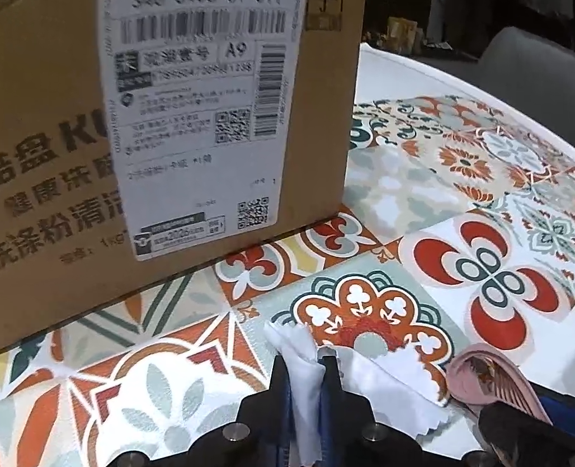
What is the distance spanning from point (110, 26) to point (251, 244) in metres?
0.128

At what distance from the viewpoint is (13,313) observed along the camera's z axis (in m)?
0.126

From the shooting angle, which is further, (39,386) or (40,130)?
(39,386)

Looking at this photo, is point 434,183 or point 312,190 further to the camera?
point 434,183

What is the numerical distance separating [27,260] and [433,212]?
231 mm

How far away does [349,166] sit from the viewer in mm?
253

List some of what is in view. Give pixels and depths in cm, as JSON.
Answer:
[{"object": "cardboard box", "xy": [29, 151], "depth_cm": 9.5}]

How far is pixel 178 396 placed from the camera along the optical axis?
0.126 m

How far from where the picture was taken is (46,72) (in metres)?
0.083

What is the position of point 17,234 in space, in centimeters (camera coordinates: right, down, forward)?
(-10.9, -0.4, 10.8)

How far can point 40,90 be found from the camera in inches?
3.36

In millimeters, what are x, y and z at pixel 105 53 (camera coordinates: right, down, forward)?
(-59, -61, 91)

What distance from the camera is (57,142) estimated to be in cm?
9.9

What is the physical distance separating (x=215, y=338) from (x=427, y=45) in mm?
2731

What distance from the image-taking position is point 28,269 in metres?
0.120

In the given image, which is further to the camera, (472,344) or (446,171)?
(446,171)

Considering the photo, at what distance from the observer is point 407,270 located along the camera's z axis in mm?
177

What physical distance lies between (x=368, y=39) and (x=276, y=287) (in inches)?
101.40
